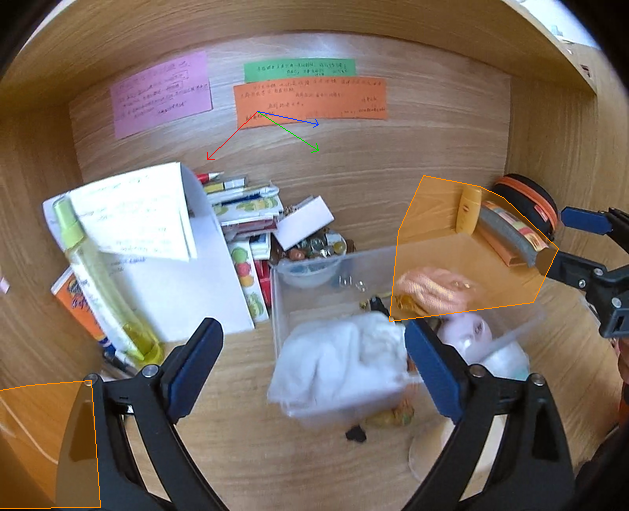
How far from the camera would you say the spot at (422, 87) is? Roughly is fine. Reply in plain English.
The photo places the spot at (422, 87) at a depth of 28 centimeters.
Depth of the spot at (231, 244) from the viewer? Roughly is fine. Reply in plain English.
Looking through the camera, the spot at (231, 244) is about 24 centimeters away.
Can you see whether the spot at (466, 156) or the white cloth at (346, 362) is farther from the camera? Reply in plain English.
Comparing the spot at (466, 156) with the white cloth at (346, 362), the object at greater depth is the spot at (466, 156).
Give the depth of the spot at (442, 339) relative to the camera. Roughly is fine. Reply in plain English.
The camera is separated from the spot at (442, 339) by 20 centimeters.
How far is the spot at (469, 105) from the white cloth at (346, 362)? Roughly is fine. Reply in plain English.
Taking depth into account, the spot at (469, 105) and the white cloth at (346, 362) are 45 centimeters apart.
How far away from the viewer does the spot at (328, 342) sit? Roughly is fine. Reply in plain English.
Looking through the camera, the spot at (328, 342) is about 15 centimeters away.
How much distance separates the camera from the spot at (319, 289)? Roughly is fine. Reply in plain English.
The depth of the spot at (319, 289) is 31 centimeters.
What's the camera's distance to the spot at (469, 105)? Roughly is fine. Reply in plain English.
Relative to the camera, the spot at (469, 105) sits at a depth of 30 centimeters.
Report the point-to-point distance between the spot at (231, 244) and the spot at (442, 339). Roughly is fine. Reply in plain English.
Going straight from the spot at (231, 244) to the spot at (442, 339) covers 23 centimeters.
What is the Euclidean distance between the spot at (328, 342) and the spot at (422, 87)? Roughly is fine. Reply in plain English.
The distance of the spot at (328, 342) from the spot at (422, 87) is about 37 centimeters.
